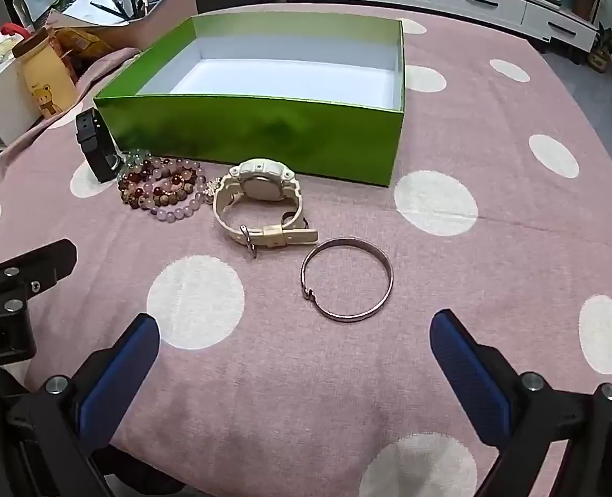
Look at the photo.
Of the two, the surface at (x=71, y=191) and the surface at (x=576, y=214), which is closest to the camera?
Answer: The surface at (x=576, y=214).
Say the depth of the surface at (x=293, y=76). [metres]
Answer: Approximately 0.349 m.
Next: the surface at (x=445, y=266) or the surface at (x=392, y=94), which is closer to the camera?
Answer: The surface at (x=445, y=266).
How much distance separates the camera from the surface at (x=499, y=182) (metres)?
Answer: Approximately 0.257 m.
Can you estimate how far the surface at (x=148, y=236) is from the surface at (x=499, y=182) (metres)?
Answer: Approximately 0.308 m.
